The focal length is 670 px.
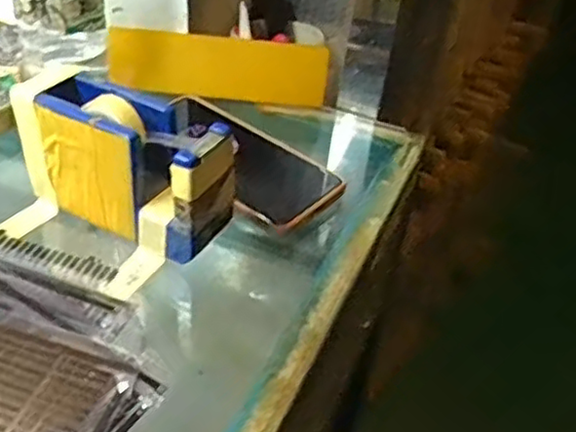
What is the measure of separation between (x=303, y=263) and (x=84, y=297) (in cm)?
31.4

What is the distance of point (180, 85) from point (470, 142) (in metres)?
0.67

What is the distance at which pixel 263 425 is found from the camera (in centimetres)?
33.4

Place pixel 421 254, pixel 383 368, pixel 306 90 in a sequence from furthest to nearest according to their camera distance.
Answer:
pixel 383 368
pixel 421 254
pixel 306 90

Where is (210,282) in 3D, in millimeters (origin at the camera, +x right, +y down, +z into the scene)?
(-79, 68, 677)

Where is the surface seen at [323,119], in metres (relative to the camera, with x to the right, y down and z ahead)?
(0.029, -0.081, 0.569)

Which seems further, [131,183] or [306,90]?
[306,90]

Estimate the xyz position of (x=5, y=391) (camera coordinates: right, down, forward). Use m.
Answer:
(-0.142, 0.088, 0.326)

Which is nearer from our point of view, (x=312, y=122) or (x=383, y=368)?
(x=312, y=122)

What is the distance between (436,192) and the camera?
104.5 cm

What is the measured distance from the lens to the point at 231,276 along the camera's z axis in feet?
2.21

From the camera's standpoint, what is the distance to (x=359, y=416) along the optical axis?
119.7 cm

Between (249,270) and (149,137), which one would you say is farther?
(249,270)

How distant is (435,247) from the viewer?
1.06 meters

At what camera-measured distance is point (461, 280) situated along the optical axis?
1119 mm

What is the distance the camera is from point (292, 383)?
355 mm

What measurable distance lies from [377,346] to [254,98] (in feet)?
2.29

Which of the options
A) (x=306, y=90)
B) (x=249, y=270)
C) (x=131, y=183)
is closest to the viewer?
(x=131, y=183)

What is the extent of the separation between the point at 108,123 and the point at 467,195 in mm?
883

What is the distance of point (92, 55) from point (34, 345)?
27.7cm

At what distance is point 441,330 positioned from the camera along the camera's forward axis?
1177mm

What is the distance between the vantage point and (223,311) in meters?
0.68

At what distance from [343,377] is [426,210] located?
13.11 inches
